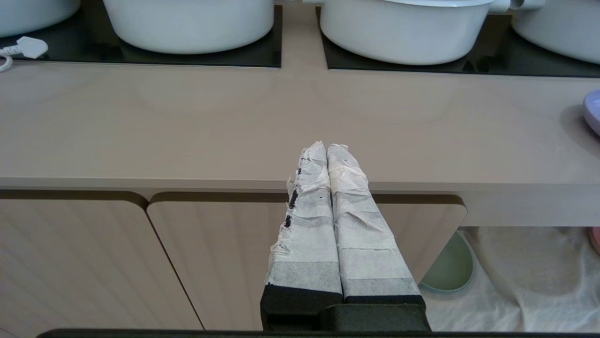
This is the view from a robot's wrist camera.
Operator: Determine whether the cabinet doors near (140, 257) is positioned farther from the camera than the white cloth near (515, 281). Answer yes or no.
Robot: no
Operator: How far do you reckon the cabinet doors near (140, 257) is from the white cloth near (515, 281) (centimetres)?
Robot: Around 83.2 cm.
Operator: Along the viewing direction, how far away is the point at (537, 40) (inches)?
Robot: Its depth is about 25.8 in.
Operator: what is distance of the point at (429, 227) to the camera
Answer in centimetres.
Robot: 41.2 cm, roughly.
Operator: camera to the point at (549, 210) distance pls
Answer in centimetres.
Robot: Roughly 41.0 cm.
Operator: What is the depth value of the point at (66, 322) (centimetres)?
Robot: The depth is 64.1 cm.
